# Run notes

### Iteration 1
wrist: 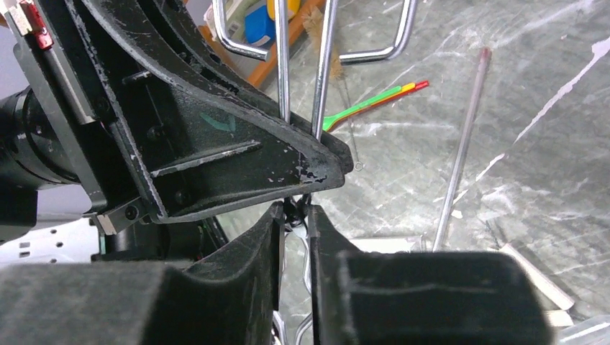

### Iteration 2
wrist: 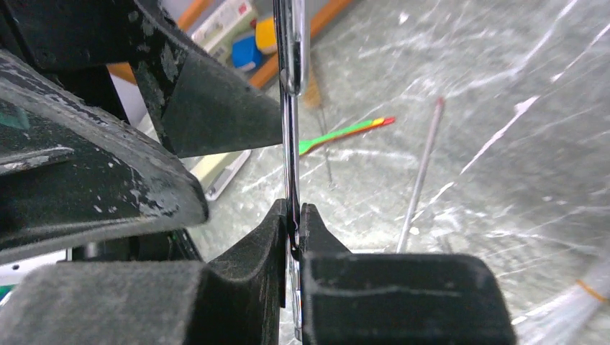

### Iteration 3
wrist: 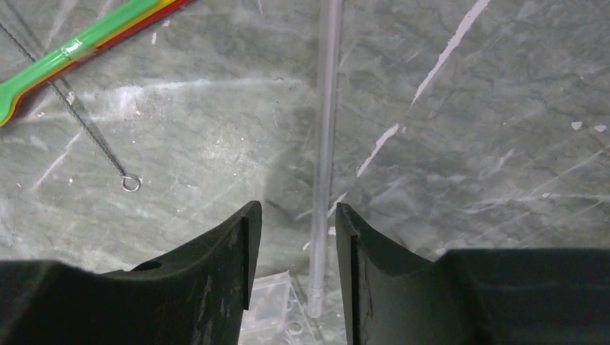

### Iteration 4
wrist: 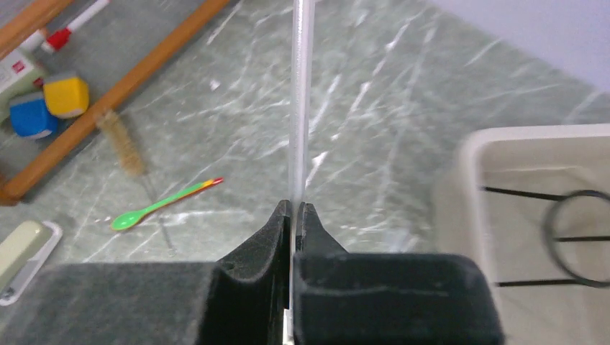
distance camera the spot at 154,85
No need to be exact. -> It's roughly 17 in from the lens.
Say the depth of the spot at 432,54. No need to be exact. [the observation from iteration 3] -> It's about 5 in away.
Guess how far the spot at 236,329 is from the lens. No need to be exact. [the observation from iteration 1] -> Approximately 2 in.
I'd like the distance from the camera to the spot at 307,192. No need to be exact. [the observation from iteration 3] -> About 6 in.
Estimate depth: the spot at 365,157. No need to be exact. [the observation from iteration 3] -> About 6 in from the camera.
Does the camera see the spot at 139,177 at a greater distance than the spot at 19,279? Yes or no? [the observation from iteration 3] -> yes
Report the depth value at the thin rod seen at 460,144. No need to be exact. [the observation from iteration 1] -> About 11 in.
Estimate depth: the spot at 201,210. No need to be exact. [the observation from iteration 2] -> Roughly 3 in from the viewpoint.
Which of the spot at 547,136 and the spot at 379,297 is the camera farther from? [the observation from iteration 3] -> It would be the spot at 547,136.
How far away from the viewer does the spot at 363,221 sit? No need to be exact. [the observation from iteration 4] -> About 15 in from the camera.
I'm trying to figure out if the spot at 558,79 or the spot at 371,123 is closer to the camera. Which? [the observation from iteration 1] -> The spot at 558,79 is in front.
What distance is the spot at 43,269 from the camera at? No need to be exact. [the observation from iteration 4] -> About 15 in.
